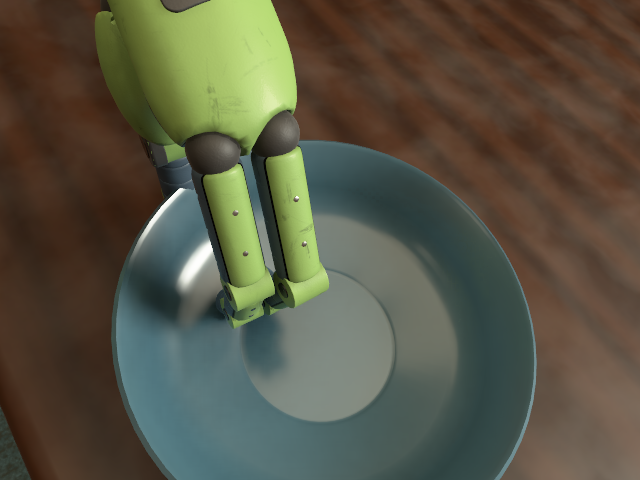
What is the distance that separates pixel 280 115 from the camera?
17.1 centimetres

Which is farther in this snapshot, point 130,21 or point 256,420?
point 256,420

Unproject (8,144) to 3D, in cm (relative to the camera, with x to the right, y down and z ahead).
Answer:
(-18.4, -5.7, 31.7)

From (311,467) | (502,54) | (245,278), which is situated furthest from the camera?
(502,54)

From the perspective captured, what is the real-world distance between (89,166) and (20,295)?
0.286 feet

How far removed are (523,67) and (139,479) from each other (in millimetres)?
391

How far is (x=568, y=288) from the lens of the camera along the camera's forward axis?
0.314 m

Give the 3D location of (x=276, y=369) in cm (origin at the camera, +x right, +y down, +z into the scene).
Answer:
(-2.1, 6.1, 25.3)

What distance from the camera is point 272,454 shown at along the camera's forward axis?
0.751ft

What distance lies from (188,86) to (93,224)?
16.6 cm

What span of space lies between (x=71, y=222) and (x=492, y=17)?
0.375 meters

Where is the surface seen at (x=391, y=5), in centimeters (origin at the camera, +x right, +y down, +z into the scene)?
(6.0, -19.6, 44.8)

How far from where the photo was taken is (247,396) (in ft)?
0.795

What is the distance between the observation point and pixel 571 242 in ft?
1.095

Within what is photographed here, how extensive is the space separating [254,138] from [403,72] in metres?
0.266

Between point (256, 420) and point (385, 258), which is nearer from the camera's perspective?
point (256, 420)

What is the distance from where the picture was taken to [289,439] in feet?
0.774

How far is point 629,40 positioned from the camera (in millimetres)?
467

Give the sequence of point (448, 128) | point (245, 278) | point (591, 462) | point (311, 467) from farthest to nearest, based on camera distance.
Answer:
point (448, 128) > point (591, 462) > point (311, 467) > point (245, 278)

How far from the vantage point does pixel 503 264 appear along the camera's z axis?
25.4 cm

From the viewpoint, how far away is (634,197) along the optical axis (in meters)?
0.363

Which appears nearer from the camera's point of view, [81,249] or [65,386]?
[65,386]

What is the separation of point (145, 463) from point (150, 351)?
0.171ft
